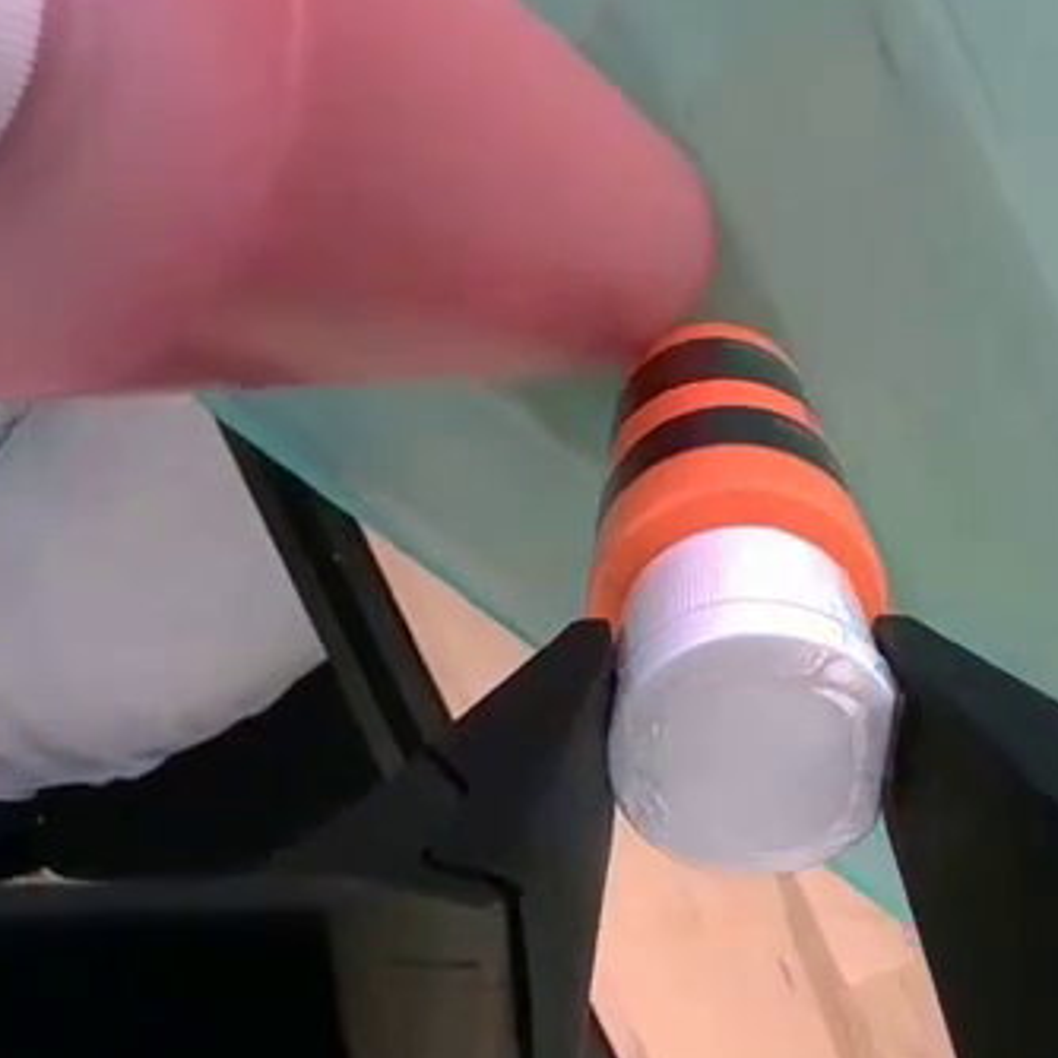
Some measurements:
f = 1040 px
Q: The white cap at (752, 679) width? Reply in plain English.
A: Measured across, the white cap at (752, 679) comes to 24 mm.
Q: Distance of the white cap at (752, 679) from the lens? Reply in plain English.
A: Along the camera's viewing axis, the white cap at (752, 679) is 88 mm out.
